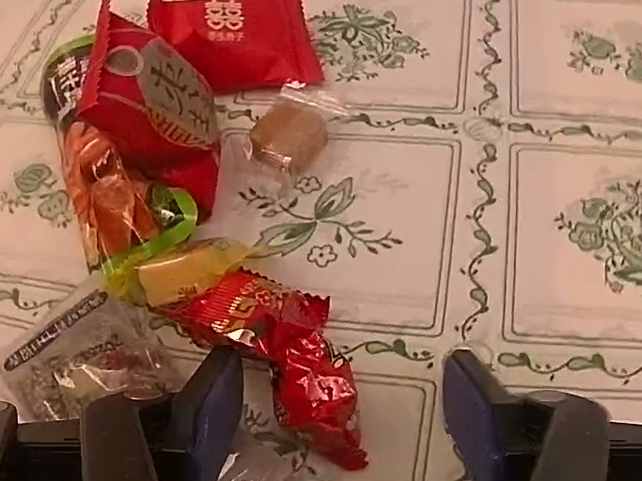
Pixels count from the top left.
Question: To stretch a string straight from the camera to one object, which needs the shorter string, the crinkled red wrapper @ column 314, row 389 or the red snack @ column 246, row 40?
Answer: the crinkled red wrapper

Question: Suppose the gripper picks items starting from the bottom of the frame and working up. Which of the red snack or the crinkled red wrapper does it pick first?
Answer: the crinkled red wrapper

